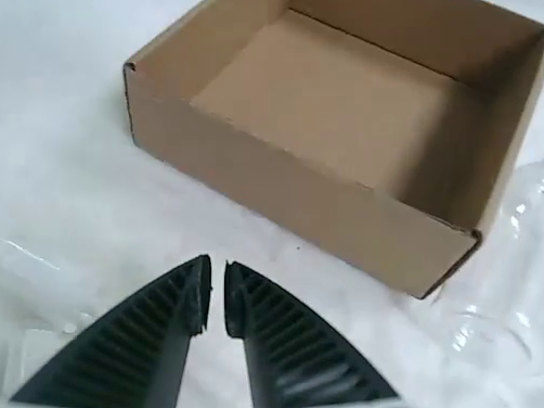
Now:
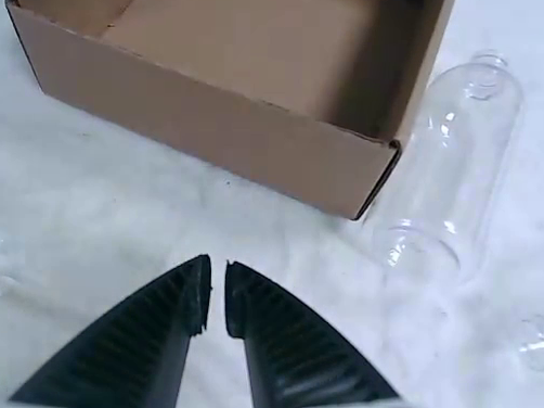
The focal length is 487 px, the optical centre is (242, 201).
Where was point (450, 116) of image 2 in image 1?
[521, 209]
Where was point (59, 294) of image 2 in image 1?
hidden
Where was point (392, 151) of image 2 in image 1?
[473, 240]
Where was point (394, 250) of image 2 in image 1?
[461, 334]
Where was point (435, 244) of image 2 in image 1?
[501, 335]
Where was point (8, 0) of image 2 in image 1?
[126, 64]
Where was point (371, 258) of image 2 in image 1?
[435, 341]
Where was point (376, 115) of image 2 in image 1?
[446, 199]
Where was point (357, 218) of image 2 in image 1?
[422, 298]
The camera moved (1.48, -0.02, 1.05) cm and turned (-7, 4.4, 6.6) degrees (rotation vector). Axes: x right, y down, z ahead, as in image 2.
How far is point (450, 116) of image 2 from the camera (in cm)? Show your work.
Match in image 1: (521, 209)
Lens distortion: small
Without the rotation = (521, 209) rotated by (7, -4.4, -6.6) degrees = (471, 121)
Disparity in x = 471 − 450 = 21 px
Pixels from centre = 471 − 242 = 229 px
Depth = (focal length × move right − pixels from centre × move ahead) / disparity = (487 × 1.48 − 229 × 1.05) / 21 = (720.76 − 240.45) / 21 = 480.31 / 21 = 22.9 cm
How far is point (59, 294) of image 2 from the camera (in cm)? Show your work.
Match in image 1: hidden, so can't triangulate
Estimated depth ≈ 18.3 cm
